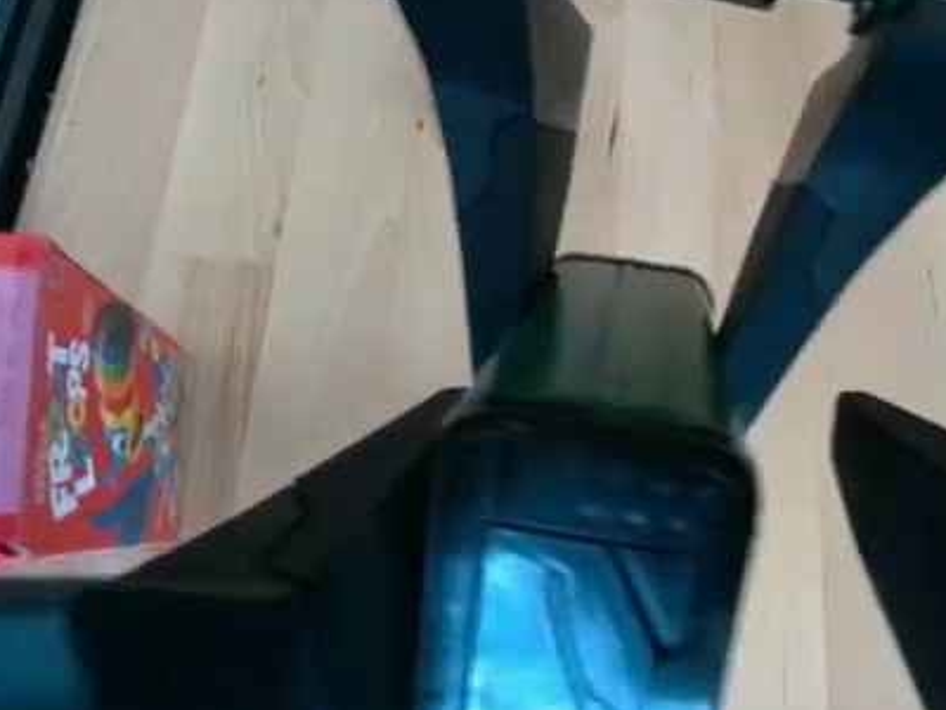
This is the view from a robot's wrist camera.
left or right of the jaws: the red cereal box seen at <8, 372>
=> For the red cereal box seen at <8, 372>, it's left.
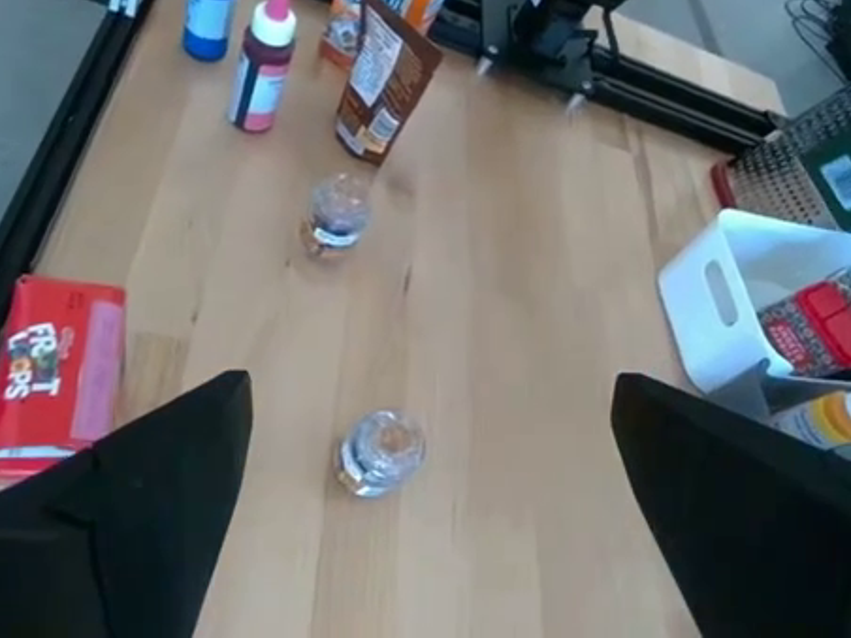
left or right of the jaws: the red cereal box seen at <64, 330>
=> For the red cereal box seen at <64, 330>, it's left.
